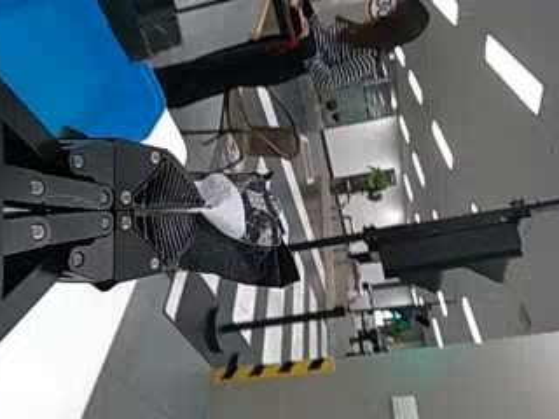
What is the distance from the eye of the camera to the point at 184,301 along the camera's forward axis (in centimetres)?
233.7

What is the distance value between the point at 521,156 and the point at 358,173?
4645mm

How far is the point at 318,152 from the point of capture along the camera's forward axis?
8.280m

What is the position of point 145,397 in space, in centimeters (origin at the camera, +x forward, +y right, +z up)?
(183.1, -61.4, -87.4)

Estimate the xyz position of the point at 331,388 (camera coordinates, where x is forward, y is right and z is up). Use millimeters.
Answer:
(2193, 305, -1047)

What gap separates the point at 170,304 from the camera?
2.187m

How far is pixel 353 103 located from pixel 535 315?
5.737m

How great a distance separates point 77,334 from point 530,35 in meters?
3.731

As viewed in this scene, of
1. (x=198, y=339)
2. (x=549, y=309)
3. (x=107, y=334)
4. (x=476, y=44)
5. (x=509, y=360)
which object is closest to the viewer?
(x=107, y=334)

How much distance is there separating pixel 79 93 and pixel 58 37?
74mm

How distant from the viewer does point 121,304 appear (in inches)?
23.71

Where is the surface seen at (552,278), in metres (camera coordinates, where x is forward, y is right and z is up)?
(3.193, 2.492, -0.633)

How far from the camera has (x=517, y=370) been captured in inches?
75.94

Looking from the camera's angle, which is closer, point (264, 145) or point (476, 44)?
point (264, 145)

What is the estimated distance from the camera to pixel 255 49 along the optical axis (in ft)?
6.592

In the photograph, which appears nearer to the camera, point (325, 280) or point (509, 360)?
point (509, 360)

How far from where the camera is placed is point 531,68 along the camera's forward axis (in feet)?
9.725

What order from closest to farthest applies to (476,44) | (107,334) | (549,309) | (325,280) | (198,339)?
1. (107,334)
2. (198,339)
3. (549,309)
4. (476,44)
5. (325,280)

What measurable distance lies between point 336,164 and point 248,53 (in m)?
6.316

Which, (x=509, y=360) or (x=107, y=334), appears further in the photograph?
(x=509, y=360)

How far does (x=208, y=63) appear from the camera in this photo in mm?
2109

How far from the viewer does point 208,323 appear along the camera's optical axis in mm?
2581

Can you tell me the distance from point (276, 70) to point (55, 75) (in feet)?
5.392
